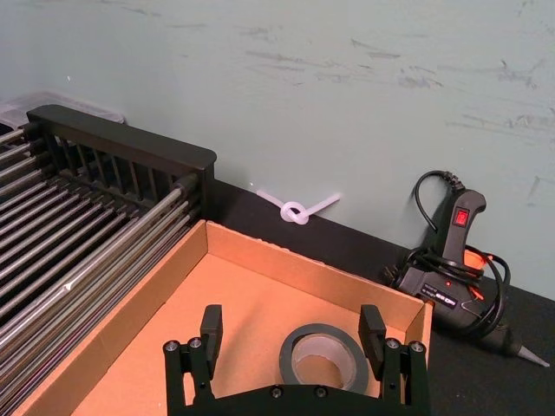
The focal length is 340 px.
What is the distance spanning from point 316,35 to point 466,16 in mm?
108

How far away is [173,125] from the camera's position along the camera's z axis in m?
0.412

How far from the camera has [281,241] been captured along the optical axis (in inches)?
13.93

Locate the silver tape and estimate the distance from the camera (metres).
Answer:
(323,353), 0.253 metres

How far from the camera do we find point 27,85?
0.512 m

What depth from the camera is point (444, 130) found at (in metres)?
0.271

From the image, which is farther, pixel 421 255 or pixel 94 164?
pixel 94 164

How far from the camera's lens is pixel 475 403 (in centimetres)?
23.8

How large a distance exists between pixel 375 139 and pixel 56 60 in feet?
1.404

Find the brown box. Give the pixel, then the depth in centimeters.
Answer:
(261,269), 31.2 centimeters

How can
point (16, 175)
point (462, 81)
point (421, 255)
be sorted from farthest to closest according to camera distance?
point (16, 175), point (421, 255), point (462, 81)

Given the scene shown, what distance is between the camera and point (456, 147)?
274mm

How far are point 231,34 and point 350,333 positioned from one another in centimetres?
28.2

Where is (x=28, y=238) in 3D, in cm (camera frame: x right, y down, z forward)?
(-23.3, 2.4, 31.3)

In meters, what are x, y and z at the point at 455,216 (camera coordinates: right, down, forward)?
(0.142, 0.003, 0.274)

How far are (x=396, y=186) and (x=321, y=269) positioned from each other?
11.0 centimetres

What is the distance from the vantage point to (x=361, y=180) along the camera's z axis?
0.335m

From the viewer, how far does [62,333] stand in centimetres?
20.7

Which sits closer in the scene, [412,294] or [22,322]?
[22,322]
